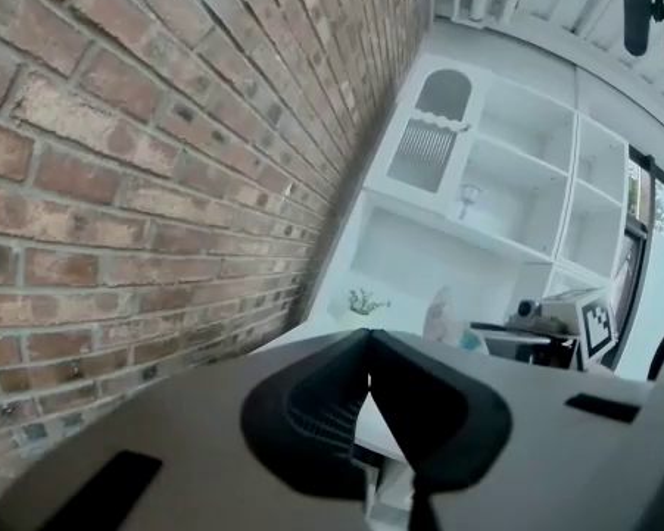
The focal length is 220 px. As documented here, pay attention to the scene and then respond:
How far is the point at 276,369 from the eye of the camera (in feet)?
0.242

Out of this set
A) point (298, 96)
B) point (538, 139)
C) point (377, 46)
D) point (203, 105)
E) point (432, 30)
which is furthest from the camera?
point (432, 30)

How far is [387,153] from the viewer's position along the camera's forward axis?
0.675 meters

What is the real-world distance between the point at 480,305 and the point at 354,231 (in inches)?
24.78

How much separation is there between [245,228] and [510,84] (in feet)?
3.533

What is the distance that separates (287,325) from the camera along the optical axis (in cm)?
103.0

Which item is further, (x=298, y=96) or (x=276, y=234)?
(x=276, y=234)

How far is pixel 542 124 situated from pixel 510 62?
669 millimetres

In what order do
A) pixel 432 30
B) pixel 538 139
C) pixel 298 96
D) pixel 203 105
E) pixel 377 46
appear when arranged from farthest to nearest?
pixel 432 30 → pixel 538 139 → pixel 377 46 → pixel 298 96 → pixel 203 105

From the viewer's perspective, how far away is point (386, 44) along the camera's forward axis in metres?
0.585

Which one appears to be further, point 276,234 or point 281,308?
point 281,308

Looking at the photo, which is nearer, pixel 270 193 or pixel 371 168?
pixel 270 193

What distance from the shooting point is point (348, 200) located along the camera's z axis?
103.2cm

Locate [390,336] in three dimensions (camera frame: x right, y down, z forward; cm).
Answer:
(2.9, 3.7, 11.1)

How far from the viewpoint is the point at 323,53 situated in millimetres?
389

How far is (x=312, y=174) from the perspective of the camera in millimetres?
647

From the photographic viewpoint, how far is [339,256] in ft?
2.625

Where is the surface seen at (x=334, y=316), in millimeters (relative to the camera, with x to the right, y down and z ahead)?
(10, 207, 900)

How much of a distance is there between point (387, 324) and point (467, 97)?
3.210ft

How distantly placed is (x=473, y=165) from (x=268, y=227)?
2.768 feet

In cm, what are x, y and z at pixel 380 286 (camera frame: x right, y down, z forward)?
(21.3, 9.5, 97.8)

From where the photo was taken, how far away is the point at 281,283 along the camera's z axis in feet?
2.611

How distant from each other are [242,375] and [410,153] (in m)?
0.772
